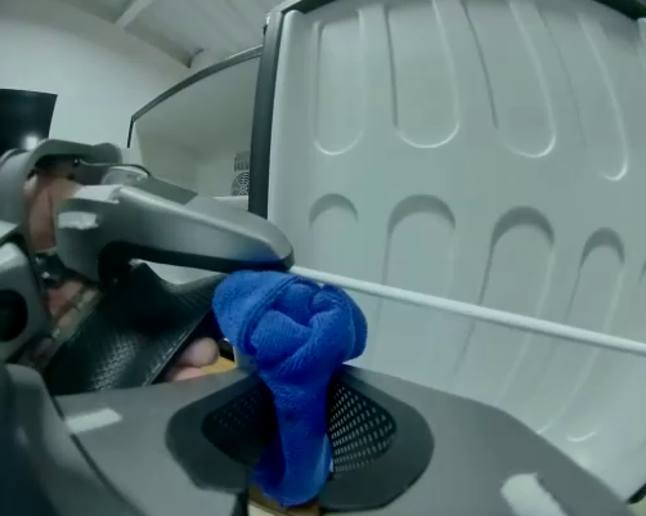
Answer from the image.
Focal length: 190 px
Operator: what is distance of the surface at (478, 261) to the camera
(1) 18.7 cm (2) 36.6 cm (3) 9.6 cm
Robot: (3) 9.6 cm
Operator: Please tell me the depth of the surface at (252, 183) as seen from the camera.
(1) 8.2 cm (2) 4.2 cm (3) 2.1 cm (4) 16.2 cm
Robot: (4) 16.2 cm
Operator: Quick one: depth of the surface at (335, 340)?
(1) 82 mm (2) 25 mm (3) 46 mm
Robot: (1) 82 mm
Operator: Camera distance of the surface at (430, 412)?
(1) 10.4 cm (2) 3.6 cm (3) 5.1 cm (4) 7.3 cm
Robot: (3) 5.1 cm
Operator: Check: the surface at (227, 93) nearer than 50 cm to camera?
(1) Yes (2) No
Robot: (1) Yes
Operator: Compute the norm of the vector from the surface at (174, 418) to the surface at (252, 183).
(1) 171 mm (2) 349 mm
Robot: (1) 171 mm
